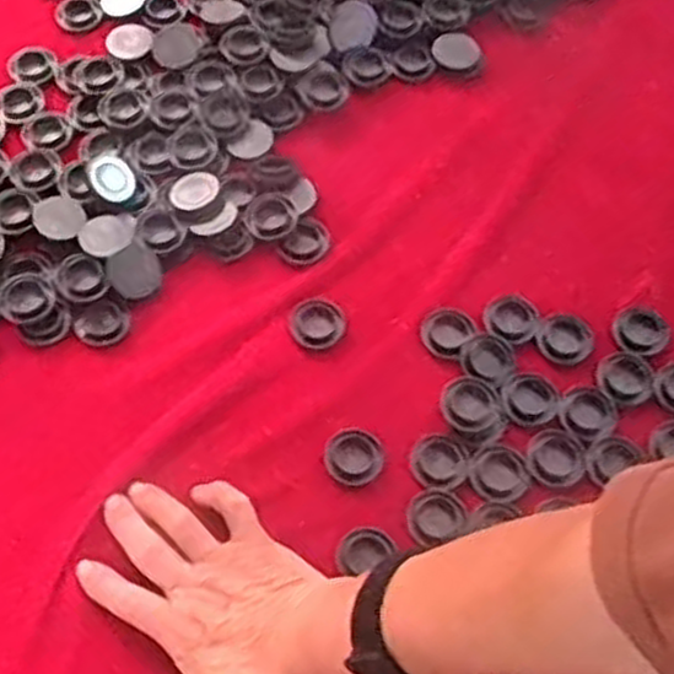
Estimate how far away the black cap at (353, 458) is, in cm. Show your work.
Edges: (323, 458), (384, 458)
Actual span ≈ 3.5 cm
Apparent span = 384 - 323 = 61 px
Focal length ≈ 980 px
Depth = focal length * actual span / apparent span = 980 * 3.5 / 61 = 56.2 cm
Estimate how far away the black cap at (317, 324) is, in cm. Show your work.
Edges: (288, 324), (347, 324)
Actual span ≈ 3.6 cm
Apparent span = 347 - 288 = 59 px
Depth = focal length * actual span / apparent span = 980 * 3.6 / 59 = 59.8 cm
